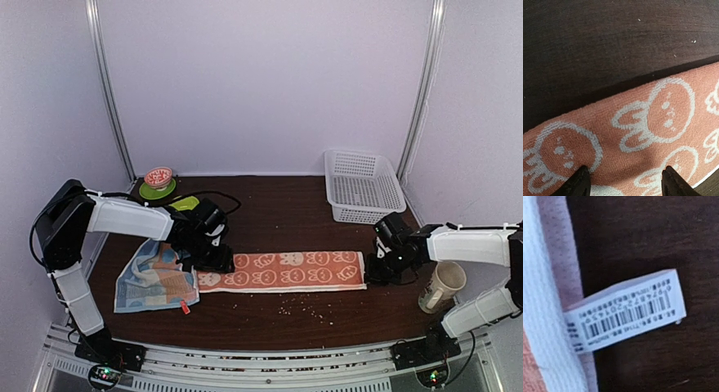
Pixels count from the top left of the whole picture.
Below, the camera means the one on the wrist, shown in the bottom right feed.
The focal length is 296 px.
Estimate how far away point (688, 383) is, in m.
0.09
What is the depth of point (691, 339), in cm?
8.8
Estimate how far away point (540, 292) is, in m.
0.08
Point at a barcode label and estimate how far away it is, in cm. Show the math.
Location: (625, 311)
Opposite edges: (567, 330), (682, 292)
Size in pixels = sqrt((682 - 567)^2 + (330 - 292)^2) = 121 px
True size: about 3.5 cm
Distance = focal length * true size / size in pixels = 296 * 3.5 / 121 = 8.6 cm
